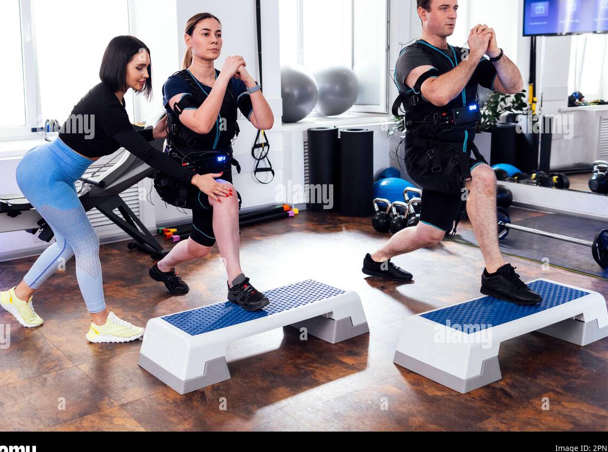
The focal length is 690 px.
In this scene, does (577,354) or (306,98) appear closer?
(577,354)

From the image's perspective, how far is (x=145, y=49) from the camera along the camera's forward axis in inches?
123

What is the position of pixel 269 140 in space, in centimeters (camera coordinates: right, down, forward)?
(-32, -79, 636)

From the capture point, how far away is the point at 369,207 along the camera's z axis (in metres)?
6.36

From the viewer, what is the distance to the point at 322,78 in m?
7.17

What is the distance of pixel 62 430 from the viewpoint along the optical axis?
258 cm

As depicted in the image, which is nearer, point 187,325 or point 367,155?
point 187,325

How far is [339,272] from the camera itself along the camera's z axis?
182 inches

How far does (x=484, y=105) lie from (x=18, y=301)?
17.2 ft

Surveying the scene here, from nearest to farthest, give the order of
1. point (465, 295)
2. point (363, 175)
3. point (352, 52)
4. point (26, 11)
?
1. point (465, 295)
2. point (26, 11)
3. point (363, 175)
4. point (352, 52)

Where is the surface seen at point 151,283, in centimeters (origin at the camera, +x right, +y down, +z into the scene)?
(-98, 37, 443)

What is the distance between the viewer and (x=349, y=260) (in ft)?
16.1

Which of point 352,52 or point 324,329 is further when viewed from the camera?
point 352,52

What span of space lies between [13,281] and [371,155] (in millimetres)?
3287

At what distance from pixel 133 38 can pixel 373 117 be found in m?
4.67

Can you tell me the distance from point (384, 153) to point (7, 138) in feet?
11.8

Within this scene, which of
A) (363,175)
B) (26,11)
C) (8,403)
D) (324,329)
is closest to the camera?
(8,403)

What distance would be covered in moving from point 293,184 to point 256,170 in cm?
54

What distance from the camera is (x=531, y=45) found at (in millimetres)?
7014

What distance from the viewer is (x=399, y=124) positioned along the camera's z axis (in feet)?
23.1

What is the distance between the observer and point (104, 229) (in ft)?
18.0

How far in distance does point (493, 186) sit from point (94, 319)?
6.77 feet

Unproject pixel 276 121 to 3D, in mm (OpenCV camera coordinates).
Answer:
(-256, -955, 6312)
